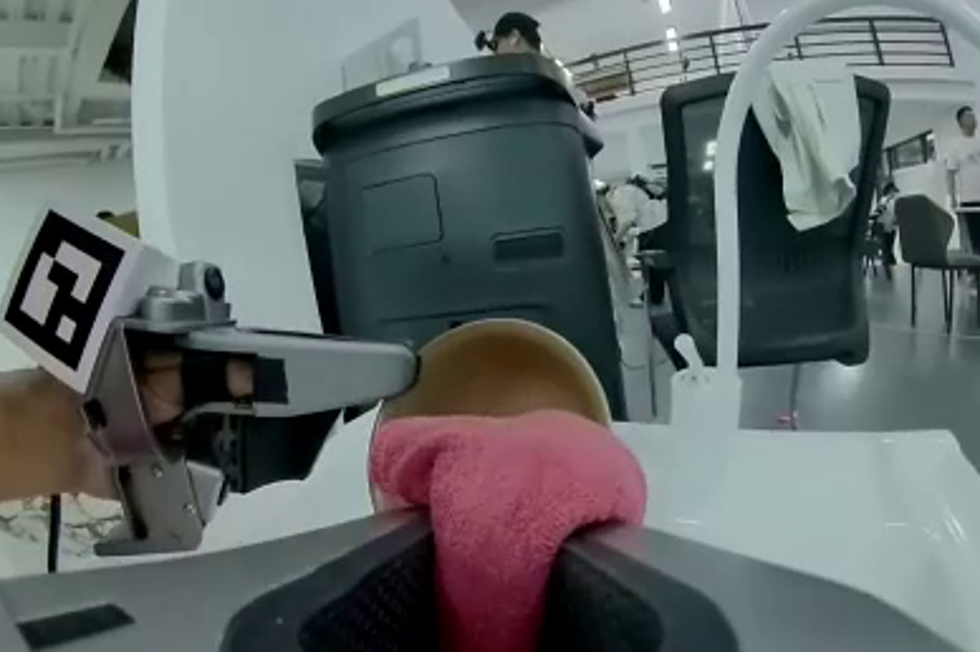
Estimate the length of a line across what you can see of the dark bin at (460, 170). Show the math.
True span: about 51.5 cm
Opposite edges: (332, 258), (601, 233)
Span in pixels = sqrt((601 - 332)^2 + (258 - 233)^2) = 270 px
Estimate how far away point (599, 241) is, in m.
0.677
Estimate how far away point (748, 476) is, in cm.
28.0
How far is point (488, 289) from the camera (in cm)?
66.1
